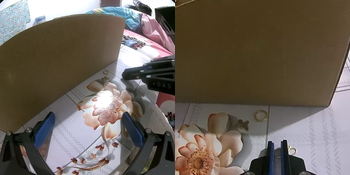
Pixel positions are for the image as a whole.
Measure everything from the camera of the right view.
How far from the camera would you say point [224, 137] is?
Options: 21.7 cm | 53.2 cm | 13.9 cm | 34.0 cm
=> 13.9 cm
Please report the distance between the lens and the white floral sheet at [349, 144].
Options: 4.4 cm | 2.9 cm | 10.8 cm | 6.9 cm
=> 10.8 cm
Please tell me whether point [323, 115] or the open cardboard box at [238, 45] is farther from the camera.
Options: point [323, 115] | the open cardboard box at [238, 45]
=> point [323, 115]
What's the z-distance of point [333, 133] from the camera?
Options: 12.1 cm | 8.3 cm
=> 12.1 cm
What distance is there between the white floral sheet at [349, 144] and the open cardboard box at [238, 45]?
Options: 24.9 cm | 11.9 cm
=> 11.9 cm
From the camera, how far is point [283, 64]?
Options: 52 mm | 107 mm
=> 107 mm
